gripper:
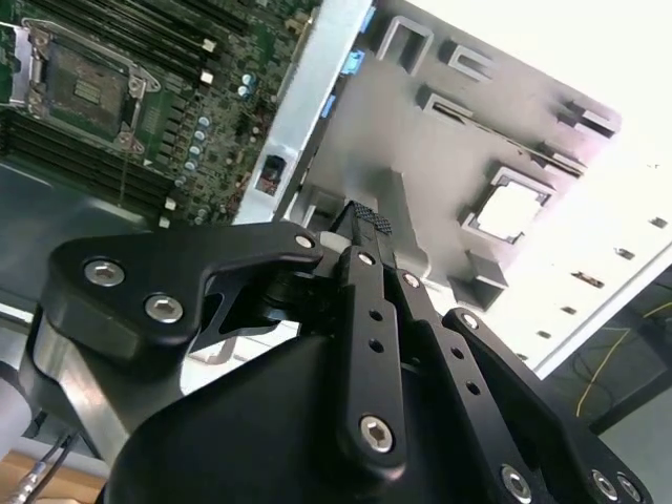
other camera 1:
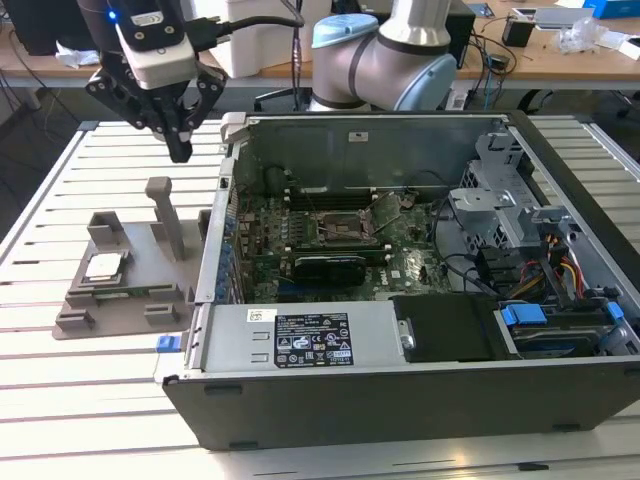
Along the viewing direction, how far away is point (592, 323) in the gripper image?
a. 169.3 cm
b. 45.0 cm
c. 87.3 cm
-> b
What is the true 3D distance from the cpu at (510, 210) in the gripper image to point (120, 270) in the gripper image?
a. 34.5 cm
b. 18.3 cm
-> a
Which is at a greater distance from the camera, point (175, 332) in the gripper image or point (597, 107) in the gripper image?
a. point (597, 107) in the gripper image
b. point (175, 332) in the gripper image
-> a
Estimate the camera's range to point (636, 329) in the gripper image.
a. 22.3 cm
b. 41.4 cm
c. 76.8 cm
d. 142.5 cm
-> d
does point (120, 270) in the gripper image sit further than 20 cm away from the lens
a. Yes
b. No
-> b
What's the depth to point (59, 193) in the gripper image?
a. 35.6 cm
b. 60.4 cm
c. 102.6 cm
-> a
